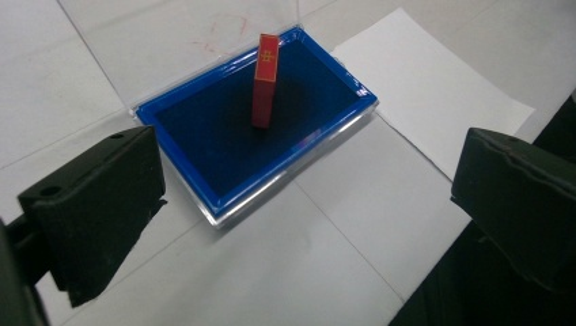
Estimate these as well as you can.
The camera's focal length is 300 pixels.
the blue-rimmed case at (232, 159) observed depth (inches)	6.6
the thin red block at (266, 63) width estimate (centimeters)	1.1
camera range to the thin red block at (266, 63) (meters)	0.146
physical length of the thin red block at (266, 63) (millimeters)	50
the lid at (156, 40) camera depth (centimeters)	21.8
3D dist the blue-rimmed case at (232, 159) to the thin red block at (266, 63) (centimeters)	5.7
